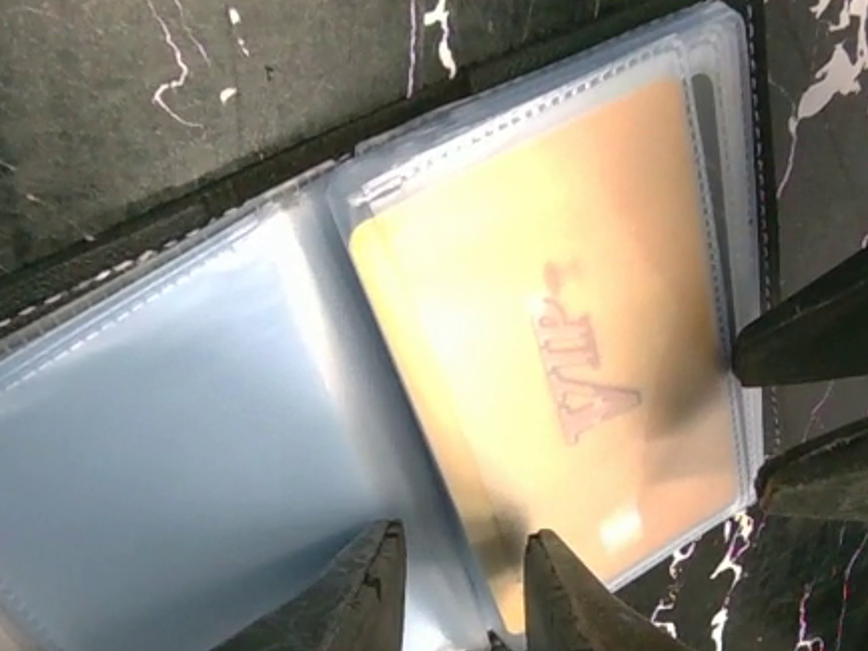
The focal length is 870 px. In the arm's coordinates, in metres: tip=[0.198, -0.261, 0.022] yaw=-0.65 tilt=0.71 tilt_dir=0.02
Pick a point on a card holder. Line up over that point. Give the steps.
Card holder: at (115, 469)
Going straight down, the gripper lands at: (459, 546)
Offset right in the image ≈ -0.052 m
Offset up in the image ≈ 0.031 m
Image right, in the arm's axes = (cos(yaw), sin(yaw)) = (cos(-0.65), sin(-0.65)) = (0.796, -0.605)
Image up, in the arm's axes = (-sin(yaw), cos(yaw)) = (0.605, 0.796)
Move = offset right · image right + offset up · image up = -0.052 · (0.796, -0.605) + 0.031 · (0.605, 0.796) = (-0.023, 0.056) m
Goal = tip + move = (0.198, -0.261) + (-0.023, 0.056) = (0.175, -0.205) m
Distance to move = √((-0.023)² + 0.056²) = 0.061 m
Already lined up (within 0.02 m)? 0.061 ≥ 0.02, so no
